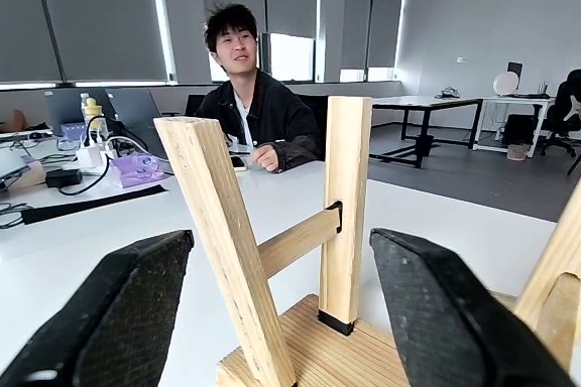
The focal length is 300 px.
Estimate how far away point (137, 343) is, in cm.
6.6
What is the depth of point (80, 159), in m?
0.892
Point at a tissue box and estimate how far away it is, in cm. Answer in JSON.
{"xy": [134, 169], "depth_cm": 78.0}
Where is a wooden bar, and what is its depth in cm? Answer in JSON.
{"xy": [193, 141], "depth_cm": 14.6}
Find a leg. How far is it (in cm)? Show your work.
Position in the image: (347, 141)
Endpoints: (338, 329), (350, 97)
Apparent span = √((350 - 338)² + (329 - 97)²) = 232 px
Real span ≈ 20.5 cm
Depth = focal length × real span / apparent span = 300 × 20.5 / 232 = 26.5 cm
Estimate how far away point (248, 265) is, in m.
0.182
